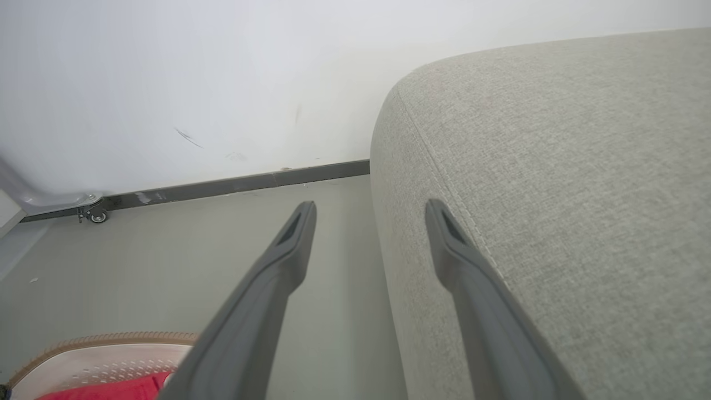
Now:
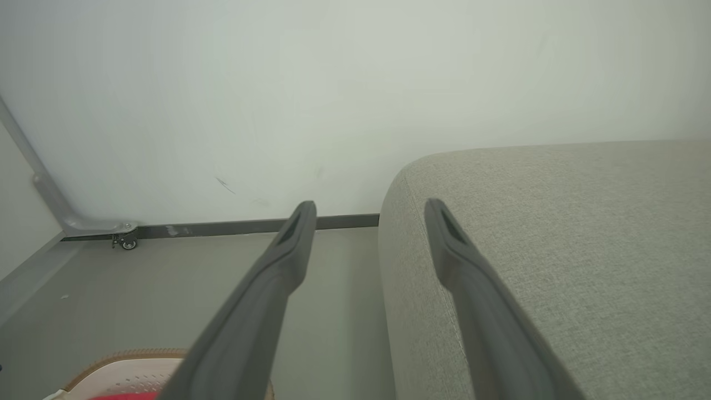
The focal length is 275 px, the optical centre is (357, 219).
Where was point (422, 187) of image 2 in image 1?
[423, 97]
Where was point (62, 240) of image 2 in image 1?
[24, 220]
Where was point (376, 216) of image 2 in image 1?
[367, 163]
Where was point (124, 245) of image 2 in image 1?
[93, 219]
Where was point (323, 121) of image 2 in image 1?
[293, 44]
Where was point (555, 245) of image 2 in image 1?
[646, 147]
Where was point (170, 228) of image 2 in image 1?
[140, 195]
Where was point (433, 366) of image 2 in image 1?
[455, 351]
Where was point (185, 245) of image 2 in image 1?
[159, 213]
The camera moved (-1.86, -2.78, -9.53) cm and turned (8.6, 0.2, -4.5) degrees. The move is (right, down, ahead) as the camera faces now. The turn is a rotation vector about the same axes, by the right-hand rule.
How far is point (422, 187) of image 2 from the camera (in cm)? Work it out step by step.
In image 1: (423, 97)
Lens distortion: small
Corrected for the turn = (423, 97) rotated by (-8.6, -0.2, 4.5) degrees = (426, 149)
Shift in y = 149 - 187 = -38 px
Pixels from centre = 149 - 219 = -70 px
Depth = (focal length * move down - pixels from centre * move ahead) / shift = (275 * (-2.78) - (-70) * (-9.53)) / (-38) = (-764.5 - 667.1) / (-38) = -1431.6 / (-38) = 37.7 cm
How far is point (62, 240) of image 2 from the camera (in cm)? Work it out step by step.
In image 1: (24, 220)
Lens distortion: too large to triangulate
Depth by eye ≈ 76.9 cm
